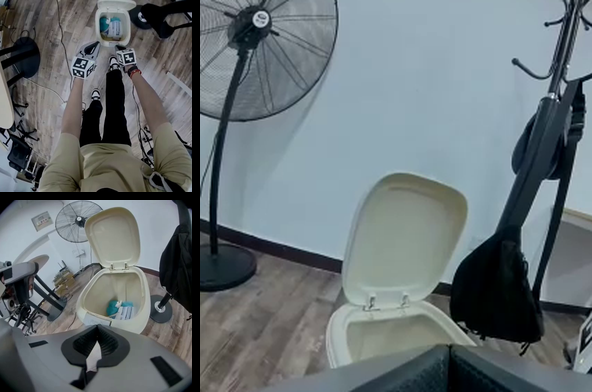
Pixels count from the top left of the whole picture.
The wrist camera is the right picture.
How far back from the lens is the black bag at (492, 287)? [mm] 415 millimeters
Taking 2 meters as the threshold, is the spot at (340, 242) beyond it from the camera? No
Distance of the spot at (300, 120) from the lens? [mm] 1097 millimeters
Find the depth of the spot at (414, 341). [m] 0.369 meters
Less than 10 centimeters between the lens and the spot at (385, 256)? No
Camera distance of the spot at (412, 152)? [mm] 1100 millimeters
